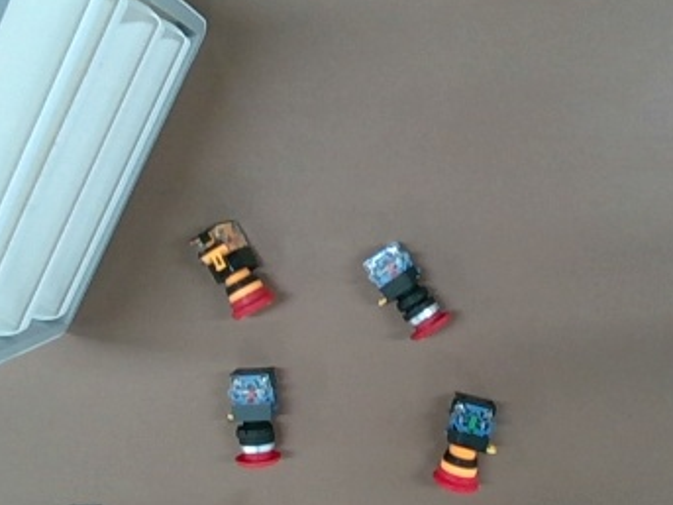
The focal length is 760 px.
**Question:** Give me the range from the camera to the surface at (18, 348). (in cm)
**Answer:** 56.7 centimeters

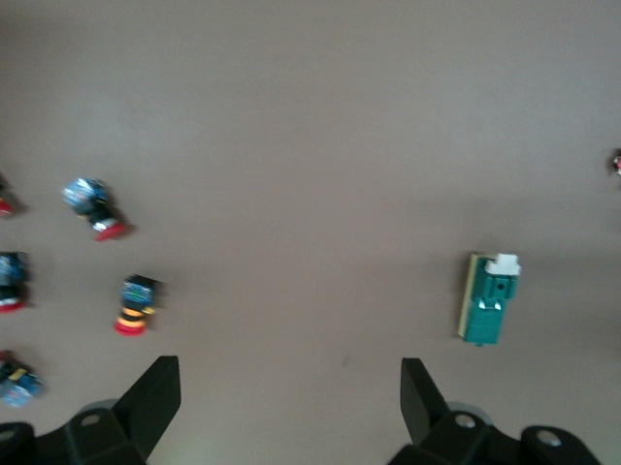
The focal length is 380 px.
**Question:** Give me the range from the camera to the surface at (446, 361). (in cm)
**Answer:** 55.3 centimeters

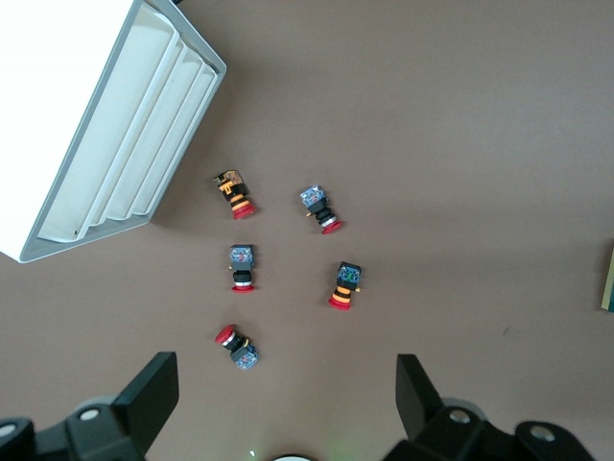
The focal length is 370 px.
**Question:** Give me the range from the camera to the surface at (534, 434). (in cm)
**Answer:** 9.6 centimeters

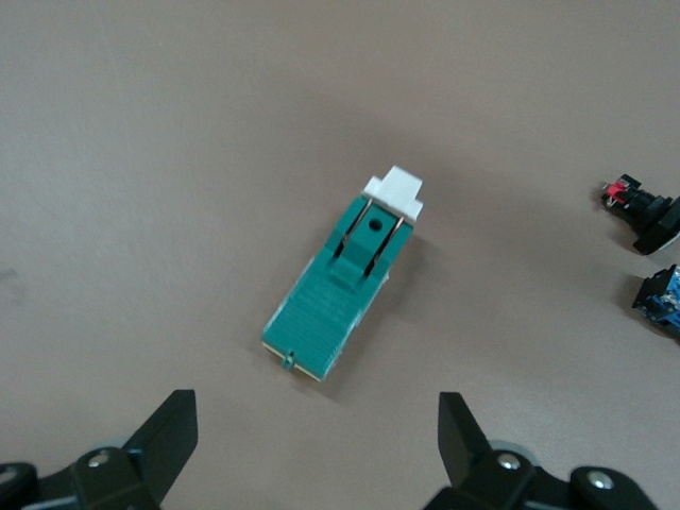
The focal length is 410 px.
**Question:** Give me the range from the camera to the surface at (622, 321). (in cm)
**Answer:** 30.7 centimeters

